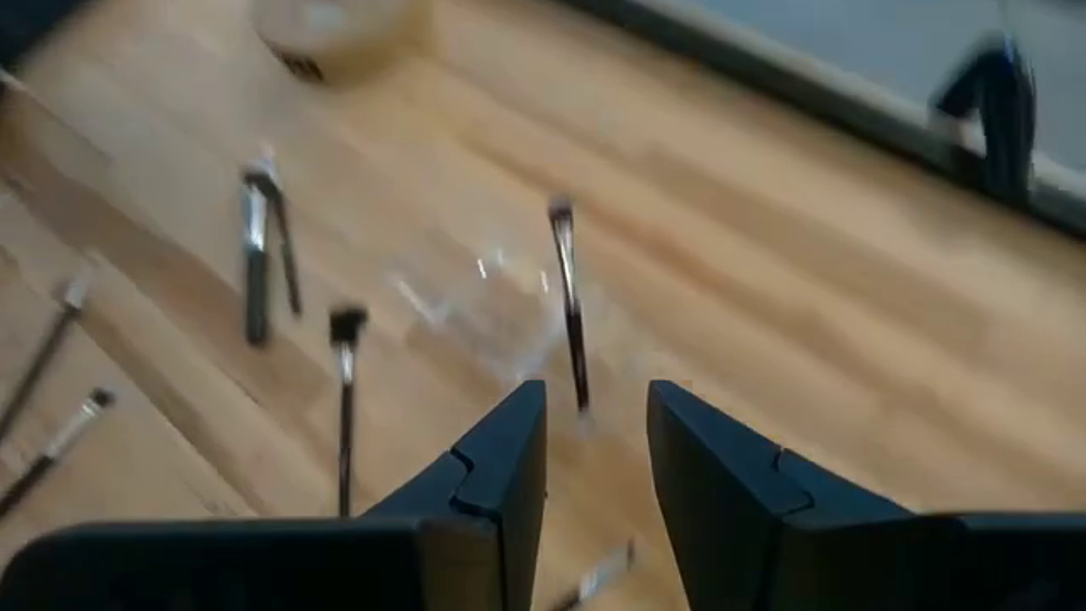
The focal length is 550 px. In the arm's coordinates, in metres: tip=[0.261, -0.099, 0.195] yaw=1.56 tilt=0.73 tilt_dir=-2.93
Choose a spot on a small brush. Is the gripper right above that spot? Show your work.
Small brush: at (348, 319)
Spot straight below the gripper: (643, 468)
Gap right in the picture: about -0.185 m
Gap up in the picture: about 0.093 m
Picture right, in the arm's axes = (cos(yaw), sin(yaw)) = (cos(1.56), sin(1.56)) = (0.011, 1.000)
Picture up, in the arm's axes = (-sin(yaw), cos(yaw)) = (-1.000, 0.011)
Move = gap right * picture right + gap up * picture up = -0.185 * (0.011, 1.000) + 0.093 * (-1.000, 0.011) = (-0.095, -0.184) m
New position = tip + move = (0.261, -0.099) + (-0.095, -0.184) = (0.166, -0.283) m
Length of the move = sqrt((-0.095)^2 + (-0.184)^2) = 0.207 m
Lined up (within 0.02 m)? 0.207 >= 0.02, so no
